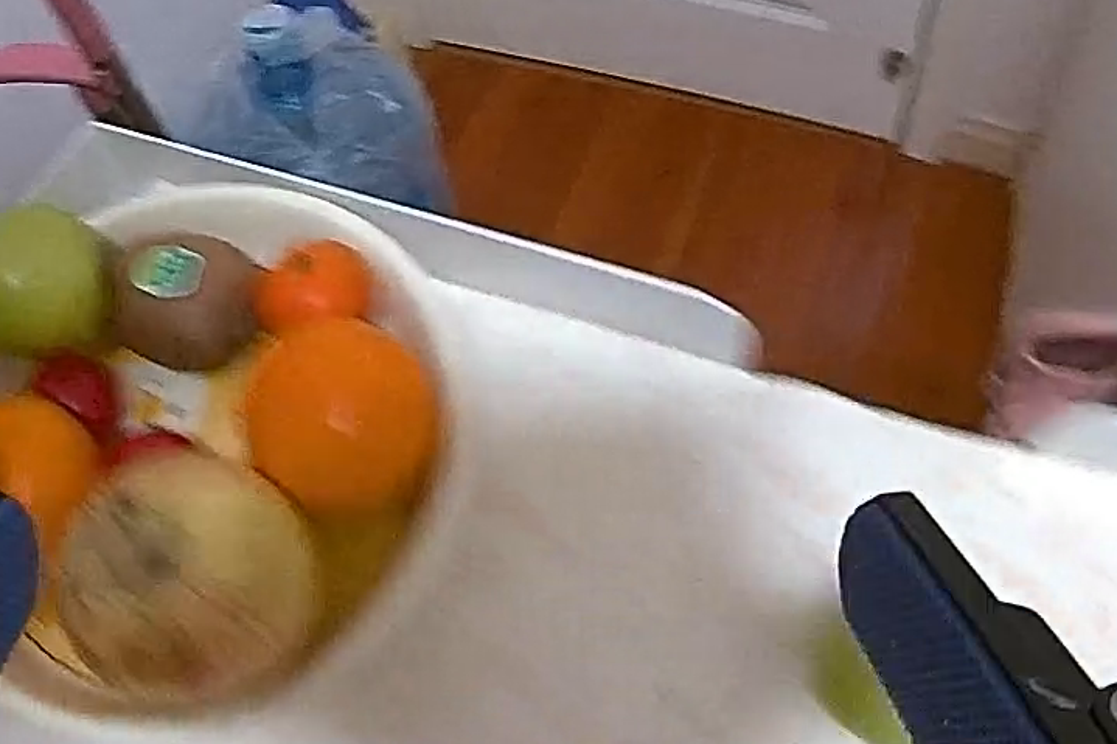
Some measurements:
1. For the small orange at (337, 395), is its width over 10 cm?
No
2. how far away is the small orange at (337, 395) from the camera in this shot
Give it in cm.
26.0 cm
